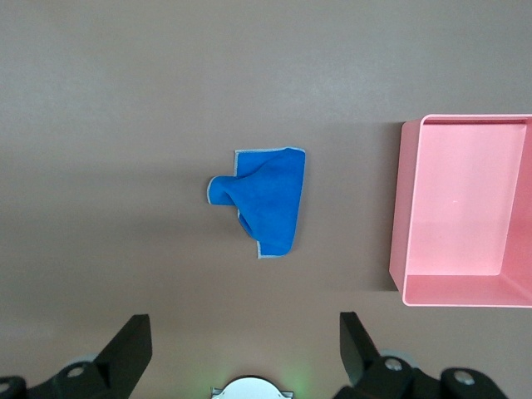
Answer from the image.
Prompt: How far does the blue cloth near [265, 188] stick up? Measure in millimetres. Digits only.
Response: 59

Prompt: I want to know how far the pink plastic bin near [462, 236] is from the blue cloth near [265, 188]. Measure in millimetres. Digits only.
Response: 399

